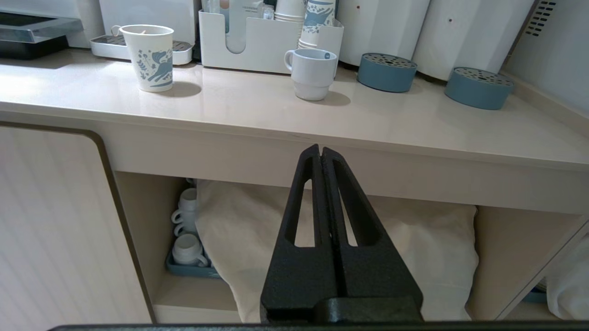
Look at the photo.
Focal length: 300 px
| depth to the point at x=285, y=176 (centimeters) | 47.4 |
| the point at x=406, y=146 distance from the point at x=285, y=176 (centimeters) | 18.7 |
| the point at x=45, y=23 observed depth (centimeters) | 54.5 |
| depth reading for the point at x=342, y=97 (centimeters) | 56.4 |
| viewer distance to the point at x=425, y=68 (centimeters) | 71.6 |
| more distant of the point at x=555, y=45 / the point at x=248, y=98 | point at x=555, y=45 |
